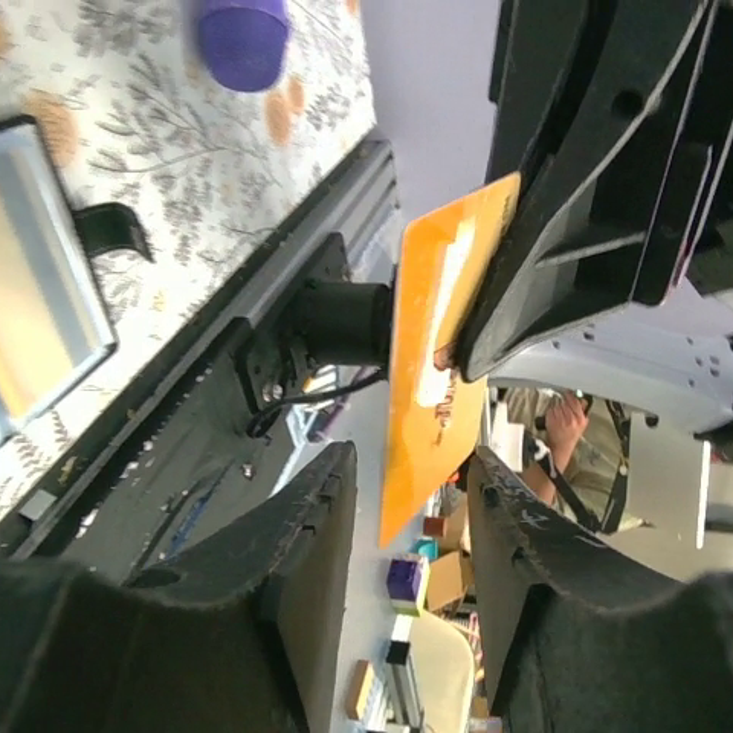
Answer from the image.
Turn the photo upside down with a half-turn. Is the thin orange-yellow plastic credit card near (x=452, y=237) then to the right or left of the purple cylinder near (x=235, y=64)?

left

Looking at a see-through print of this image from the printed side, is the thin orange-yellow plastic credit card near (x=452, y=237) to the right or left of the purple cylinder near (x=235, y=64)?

right

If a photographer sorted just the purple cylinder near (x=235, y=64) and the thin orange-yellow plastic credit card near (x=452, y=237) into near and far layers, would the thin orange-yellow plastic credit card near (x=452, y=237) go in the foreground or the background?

the foreground

